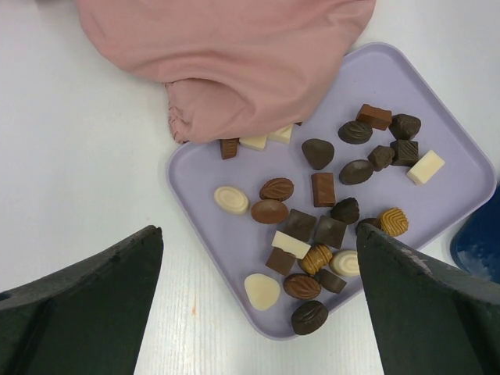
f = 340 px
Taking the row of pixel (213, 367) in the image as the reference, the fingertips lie above it.
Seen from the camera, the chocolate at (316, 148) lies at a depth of 34.6 cm.
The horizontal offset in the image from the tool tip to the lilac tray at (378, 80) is 13.9 cm to the right.
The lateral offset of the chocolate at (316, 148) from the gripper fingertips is 5.8 cm to the right.
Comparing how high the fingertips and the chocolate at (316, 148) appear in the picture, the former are lower.
